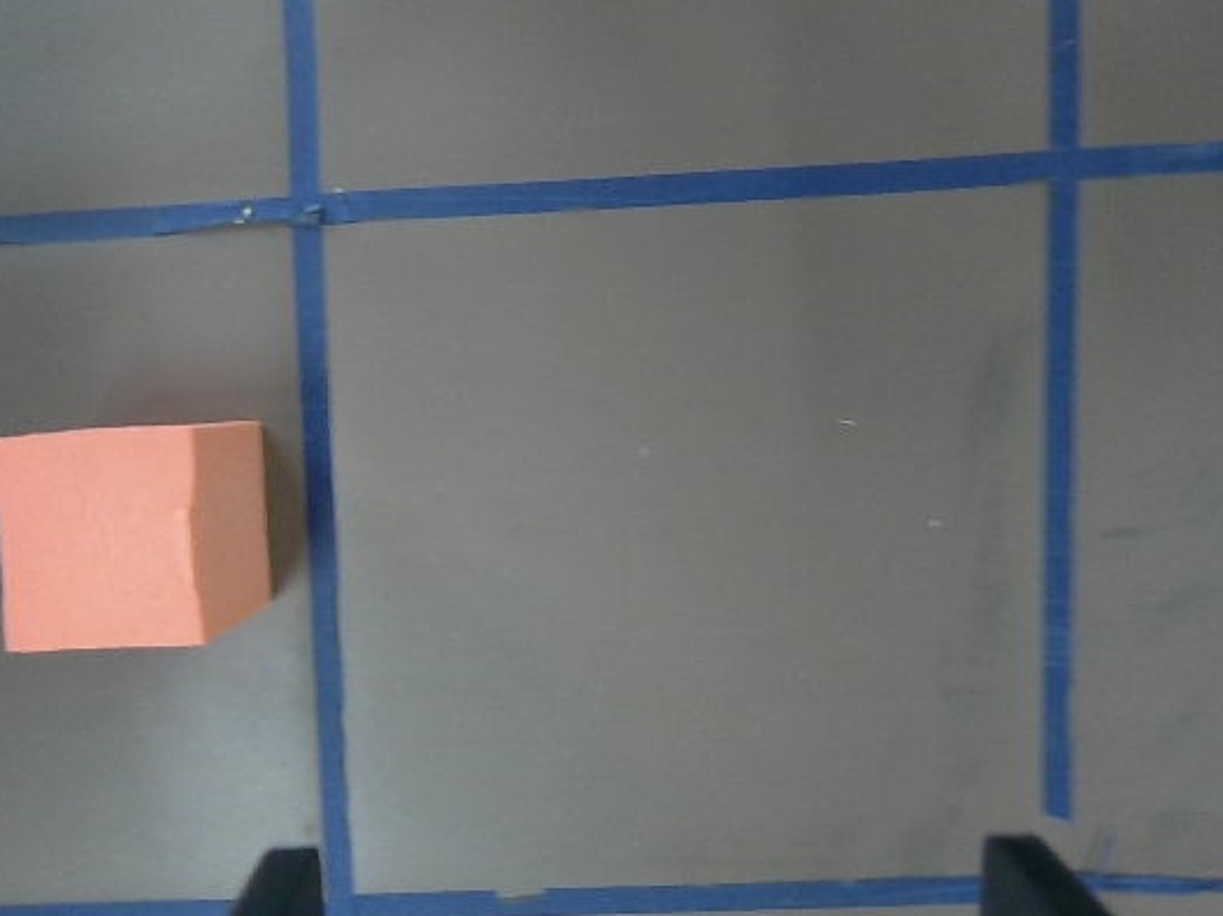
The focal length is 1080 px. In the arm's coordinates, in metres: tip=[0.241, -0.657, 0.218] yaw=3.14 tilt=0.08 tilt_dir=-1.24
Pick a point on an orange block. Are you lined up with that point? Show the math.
Orange block: at (129, 526)
Spot straight below the gripper: (623, 633)
Error right in the image: about -0.138 m
Error up in the image: about 0.044 m
Image right, in the arm's axes = (cos(yaw), sin(yaw)) = (cos(3.14), sin(3.14)) = (-1.000, 0.002)
Image up, in the arm's axes = (-sin(yaw), cos(yaw)) = (-0.002, -1.000)
Move = error right * image right + error up * image up = -0.138 * (-1.000, 0.002) + 0.044 * (-0.002, -1.000) = (0.138, -0.044) m
Target = tip + move = (0.241, -0.657) + (0.138, -0.044) = (0.379, -0.701) m
Distance to move = sqrt(0.138^2 + (-0.044)^2) = 0.145 m
Lined up (within 0.02 m)? 0.145 >= 0.02, so no
